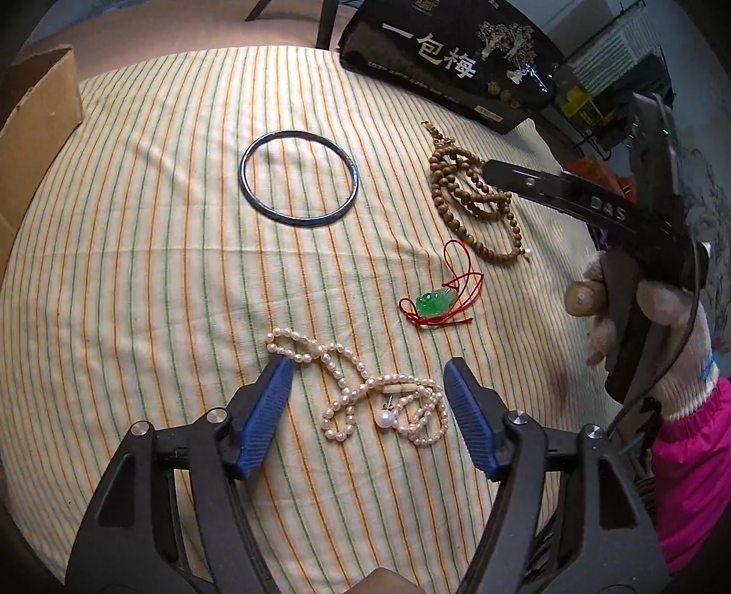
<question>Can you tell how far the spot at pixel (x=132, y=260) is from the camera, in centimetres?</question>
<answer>Its depth is about 9.6 cm.</answer>
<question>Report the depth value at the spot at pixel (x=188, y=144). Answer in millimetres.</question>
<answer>123 mm.</answer>
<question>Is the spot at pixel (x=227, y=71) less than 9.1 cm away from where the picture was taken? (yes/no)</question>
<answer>no</answer>
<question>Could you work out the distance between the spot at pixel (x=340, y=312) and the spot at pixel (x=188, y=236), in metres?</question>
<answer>~0.082 m</answer>
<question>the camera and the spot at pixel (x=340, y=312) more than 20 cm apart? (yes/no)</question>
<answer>no</answer>
